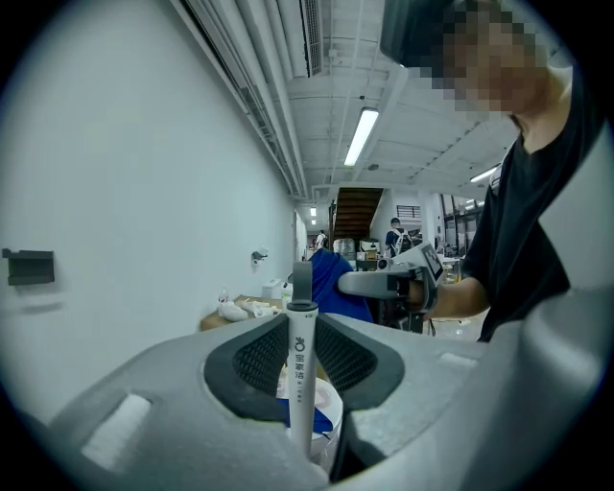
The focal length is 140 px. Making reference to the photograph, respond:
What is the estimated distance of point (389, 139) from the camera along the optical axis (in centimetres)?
192.4

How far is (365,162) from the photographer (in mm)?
2497

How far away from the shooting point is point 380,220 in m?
4.017

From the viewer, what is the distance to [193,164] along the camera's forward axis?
29.57 inches

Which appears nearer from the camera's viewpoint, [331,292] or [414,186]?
[331,292]

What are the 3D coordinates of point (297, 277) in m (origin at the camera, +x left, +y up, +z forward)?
(0.004, -0.026, 0.106)

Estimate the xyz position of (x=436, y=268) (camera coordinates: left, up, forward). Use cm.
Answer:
(-20.7, -3.9, 17.6)

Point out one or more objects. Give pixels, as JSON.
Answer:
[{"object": "upright white plastic toilet brush", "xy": [299, 384]}]

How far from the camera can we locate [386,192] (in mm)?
3666

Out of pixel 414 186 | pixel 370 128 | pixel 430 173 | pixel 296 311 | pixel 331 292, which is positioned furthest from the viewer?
pixel 414 186

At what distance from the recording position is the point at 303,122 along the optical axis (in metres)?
1.737

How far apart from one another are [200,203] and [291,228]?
3.214 metres

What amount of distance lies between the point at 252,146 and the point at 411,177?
152.91 inches

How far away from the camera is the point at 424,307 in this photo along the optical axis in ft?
0.470

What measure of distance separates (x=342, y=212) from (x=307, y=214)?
3.674ft

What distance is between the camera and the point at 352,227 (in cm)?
439.8

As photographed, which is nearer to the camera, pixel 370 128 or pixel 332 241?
pixel 370 128

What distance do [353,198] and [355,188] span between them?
12.16 inches
